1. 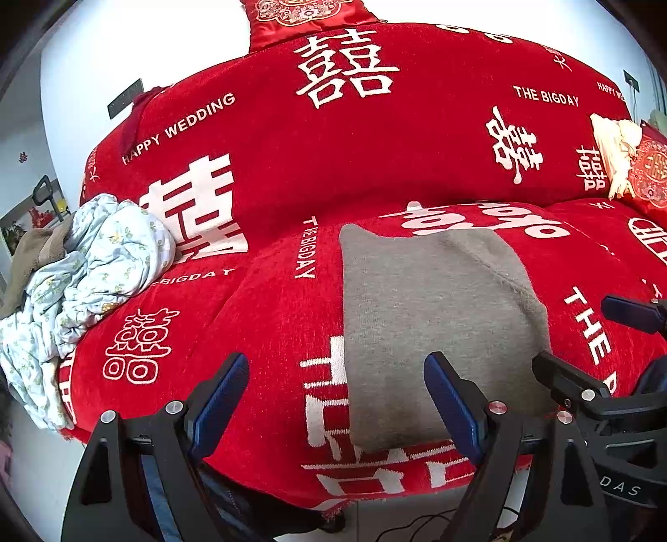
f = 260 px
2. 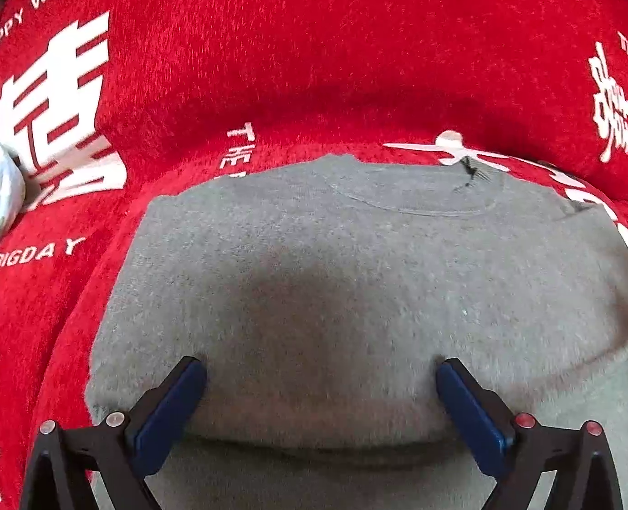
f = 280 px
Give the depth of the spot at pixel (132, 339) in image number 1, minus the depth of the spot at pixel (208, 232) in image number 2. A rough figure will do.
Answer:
182 millimeters.
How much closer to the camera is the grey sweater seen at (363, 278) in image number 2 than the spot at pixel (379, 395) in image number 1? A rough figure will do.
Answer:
23 millimeters.
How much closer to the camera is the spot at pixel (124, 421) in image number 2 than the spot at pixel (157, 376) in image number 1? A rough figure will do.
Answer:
241 millimeters.
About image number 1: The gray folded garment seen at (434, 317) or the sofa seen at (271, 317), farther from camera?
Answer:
The sofa.
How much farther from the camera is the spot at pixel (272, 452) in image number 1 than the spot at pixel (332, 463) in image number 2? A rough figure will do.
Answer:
134 millimeters.
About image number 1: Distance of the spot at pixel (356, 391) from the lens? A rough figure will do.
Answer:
177 millimeters.
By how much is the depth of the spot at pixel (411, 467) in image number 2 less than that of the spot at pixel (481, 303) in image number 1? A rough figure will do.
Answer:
125 millimeters.
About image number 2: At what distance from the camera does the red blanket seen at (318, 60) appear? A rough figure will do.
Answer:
228 millimeters.
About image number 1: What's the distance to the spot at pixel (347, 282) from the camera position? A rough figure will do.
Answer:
265 millimeters.
